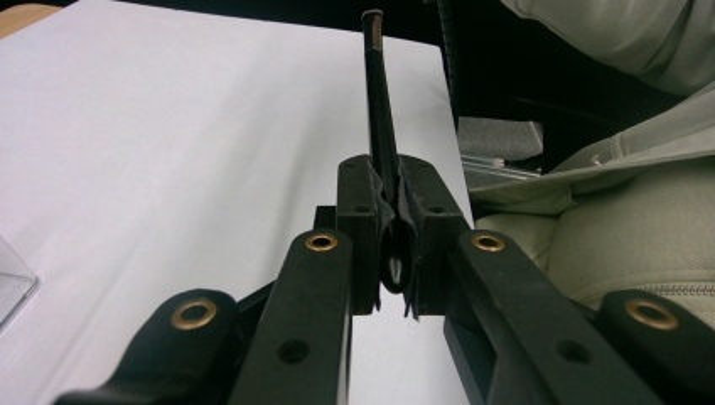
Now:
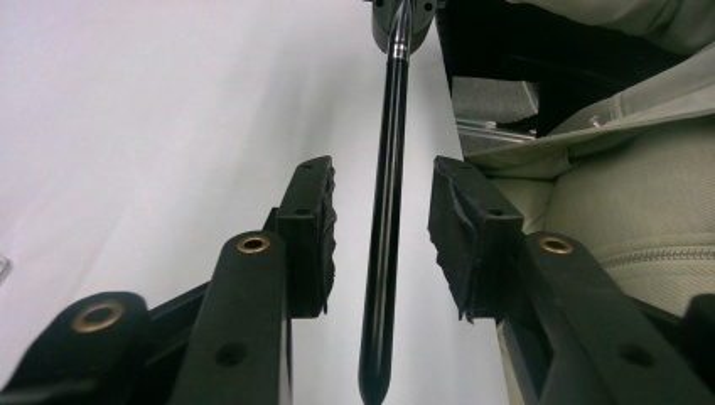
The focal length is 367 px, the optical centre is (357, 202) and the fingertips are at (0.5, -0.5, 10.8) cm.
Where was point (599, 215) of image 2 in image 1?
[600, 250]
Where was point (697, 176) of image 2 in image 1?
[693, 215]
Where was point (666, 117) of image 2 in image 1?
[663, 157]
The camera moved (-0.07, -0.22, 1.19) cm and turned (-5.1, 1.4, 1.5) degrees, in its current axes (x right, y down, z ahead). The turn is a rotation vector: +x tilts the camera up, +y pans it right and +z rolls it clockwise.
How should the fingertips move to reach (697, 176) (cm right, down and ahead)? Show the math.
Same point in image 1: (693, 215)
Lens distortion: small
With the camera's turn undone = (693, 215) rotated by (5.1, -1.4, -1.5) degrees = (677, 174)
Parallax in x = 677 - 697 = -20 px
Pixels from centre = 677 - 357 = 320 px
Depth = (focal length · move right - pixels from centre · move ahead) / parallax = (367 · (-0.07) - 320 · 1.19) / (-20) = (-25.69 - 380.8) / (-20) = -406.49 / (-20) = 20.3 cm
Right of the camera ≈ 19.0 cm
Down from the camera ≈ -1.5 cm
Offset = (right, down, depth) - fingertips = (19.0, -1.5, 20.3) - (0.5, -0.5, 10.8) = (18.5, -1.0, 9.5) cm
If I closed now, would that point be between the fingertips? no
